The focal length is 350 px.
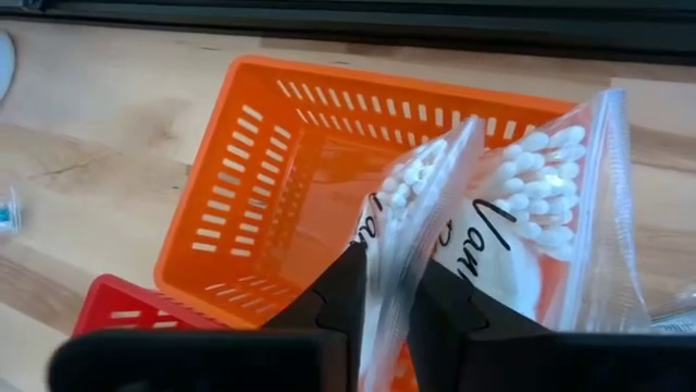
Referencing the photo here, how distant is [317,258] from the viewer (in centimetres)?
18.9

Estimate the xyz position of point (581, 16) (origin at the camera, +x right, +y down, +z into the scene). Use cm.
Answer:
(10.6, -8.2, 15.9)

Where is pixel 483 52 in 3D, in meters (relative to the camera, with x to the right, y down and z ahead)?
(0.072, -0.076, 0.186)

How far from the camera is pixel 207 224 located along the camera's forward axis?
0.17 m

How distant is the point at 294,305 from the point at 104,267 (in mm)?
231

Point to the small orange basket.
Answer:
(272, 163)

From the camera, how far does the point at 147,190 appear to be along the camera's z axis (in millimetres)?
238

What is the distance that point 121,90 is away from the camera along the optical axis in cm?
26.3

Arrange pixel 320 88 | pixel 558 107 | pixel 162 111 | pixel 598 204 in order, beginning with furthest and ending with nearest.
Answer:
pixel 162 111 > pixel 320 88 > pixel 558 107 > pixel 598 204

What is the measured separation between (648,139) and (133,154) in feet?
0.98

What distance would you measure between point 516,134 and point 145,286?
228 millimetres

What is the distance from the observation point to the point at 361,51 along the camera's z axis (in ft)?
0.68

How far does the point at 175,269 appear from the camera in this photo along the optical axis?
0.515ft

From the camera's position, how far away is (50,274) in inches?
9.89

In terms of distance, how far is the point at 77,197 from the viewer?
10.12 inches

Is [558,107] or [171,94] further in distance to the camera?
[171,94]

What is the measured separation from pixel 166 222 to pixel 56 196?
110 mm

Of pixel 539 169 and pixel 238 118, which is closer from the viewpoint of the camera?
pixel 539 169
